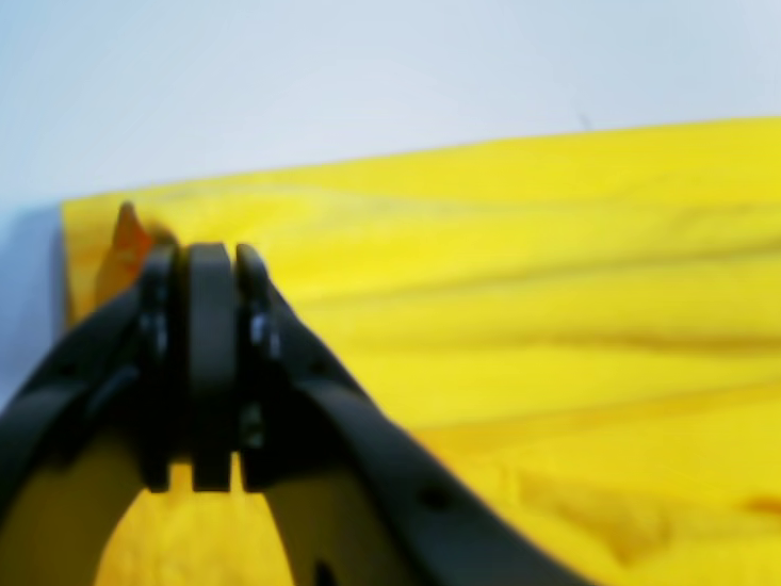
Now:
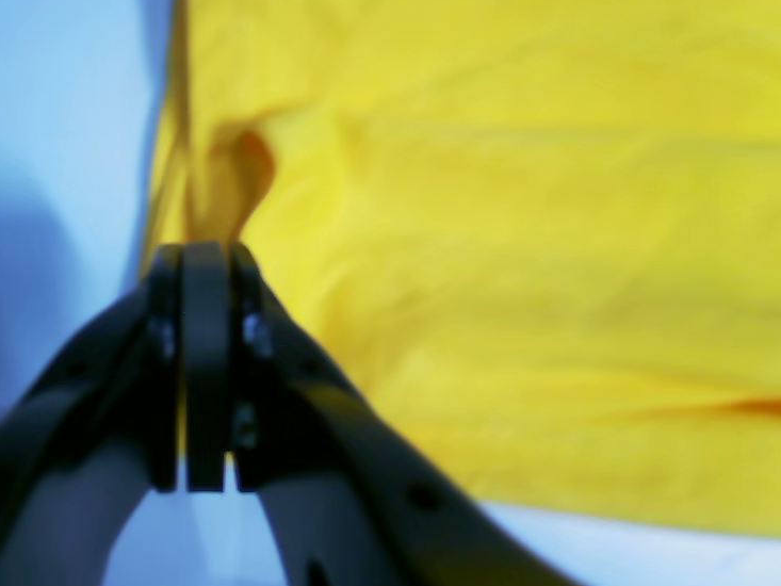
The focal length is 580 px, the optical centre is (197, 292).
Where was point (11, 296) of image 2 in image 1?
out of view
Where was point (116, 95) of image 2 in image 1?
out of view
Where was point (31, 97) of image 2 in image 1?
out of view
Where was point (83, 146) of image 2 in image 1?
out of view
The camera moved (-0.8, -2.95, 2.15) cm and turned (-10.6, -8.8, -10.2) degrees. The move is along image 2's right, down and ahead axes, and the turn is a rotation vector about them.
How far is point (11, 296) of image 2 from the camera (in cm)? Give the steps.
In image 1: out of view, so can't triangulate
Depth by eye ~ 20.3 cm
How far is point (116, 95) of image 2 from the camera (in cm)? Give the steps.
In image 1: out of view, so can't triangulate
Depth by eye ~ 19.9 cm
